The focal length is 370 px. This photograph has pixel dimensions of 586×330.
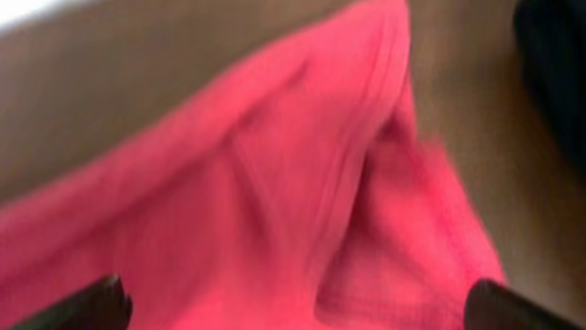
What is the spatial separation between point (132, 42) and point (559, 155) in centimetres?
21.6

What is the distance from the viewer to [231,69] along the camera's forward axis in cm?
18.5

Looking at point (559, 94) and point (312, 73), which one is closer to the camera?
point (559, 94)

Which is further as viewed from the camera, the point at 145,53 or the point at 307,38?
the point at 145,53

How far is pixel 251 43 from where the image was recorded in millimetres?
185

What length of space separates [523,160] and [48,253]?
23.2 cm

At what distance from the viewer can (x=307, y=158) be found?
16.4 centimetres

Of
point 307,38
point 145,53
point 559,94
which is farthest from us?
point 145,53

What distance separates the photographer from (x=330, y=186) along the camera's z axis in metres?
0.159

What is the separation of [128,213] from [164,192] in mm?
23

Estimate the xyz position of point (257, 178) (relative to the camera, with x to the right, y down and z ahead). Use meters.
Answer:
(-0.017, 0.006, 0.169)

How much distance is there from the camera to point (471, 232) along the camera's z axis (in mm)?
141

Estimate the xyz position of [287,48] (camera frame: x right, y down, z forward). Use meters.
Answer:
(-0.003, -0.055, 0.173)

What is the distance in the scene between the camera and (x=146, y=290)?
0.572 feet

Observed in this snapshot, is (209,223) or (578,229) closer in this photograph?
(578,229)

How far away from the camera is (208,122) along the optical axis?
0.178m

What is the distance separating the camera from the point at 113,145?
19.6 centimetres

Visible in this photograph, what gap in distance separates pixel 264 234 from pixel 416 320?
0.233 ft

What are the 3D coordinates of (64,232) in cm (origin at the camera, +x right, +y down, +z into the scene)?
(-12.0, 3.6, 19.2)

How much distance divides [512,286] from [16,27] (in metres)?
0.309

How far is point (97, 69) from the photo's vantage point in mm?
209

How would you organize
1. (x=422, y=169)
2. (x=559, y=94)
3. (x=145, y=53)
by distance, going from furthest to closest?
(x=145, y=53), (x=422, y=169), (x=559, y=94)
